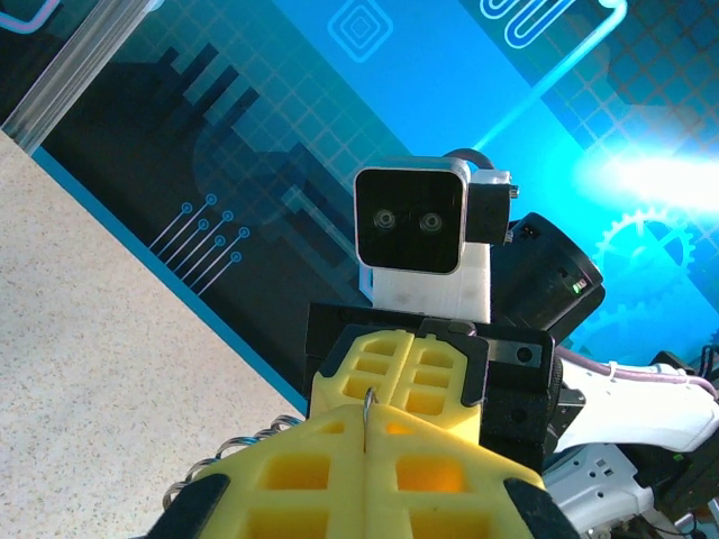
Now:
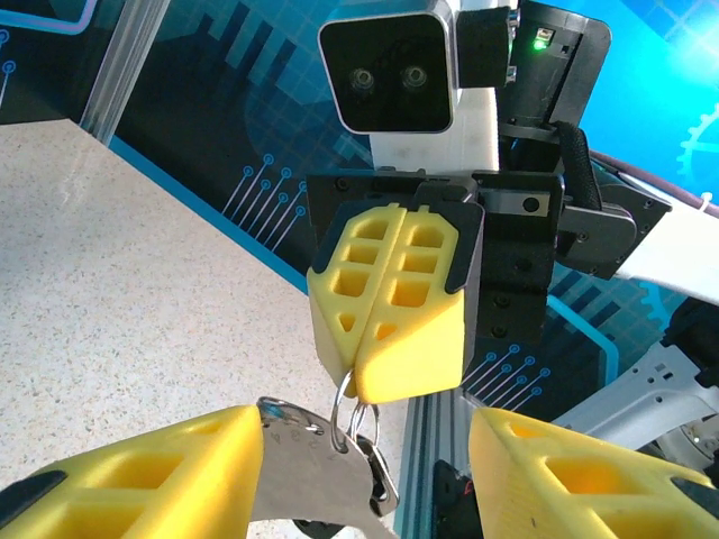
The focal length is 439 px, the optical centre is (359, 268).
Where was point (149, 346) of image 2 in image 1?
[38, 382]
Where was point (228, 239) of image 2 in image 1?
[152, 275]
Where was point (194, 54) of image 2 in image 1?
[151, 82]
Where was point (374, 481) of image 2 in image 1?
moved
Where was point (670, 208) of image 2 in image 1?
moved
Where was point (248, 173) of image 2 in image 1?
[186, 210]
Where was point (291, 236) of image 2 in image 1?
[221, 282]
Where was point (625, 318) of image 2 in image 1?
hidden
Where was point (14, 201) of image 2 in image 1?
out of view
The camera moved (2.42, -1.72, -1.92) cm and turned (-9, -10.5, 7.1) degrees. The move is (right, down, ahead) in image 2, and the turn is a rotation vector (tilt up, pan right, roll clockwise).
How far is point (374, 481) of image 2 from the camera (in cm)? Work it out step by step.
In image 1: it moved, so can't triangulate
Depth ≈ 12.4 cm
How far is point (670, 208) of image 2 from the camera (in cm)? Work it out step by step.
In image 1: it moved, so can't triangulate
Depth ≈ 25.1 cm
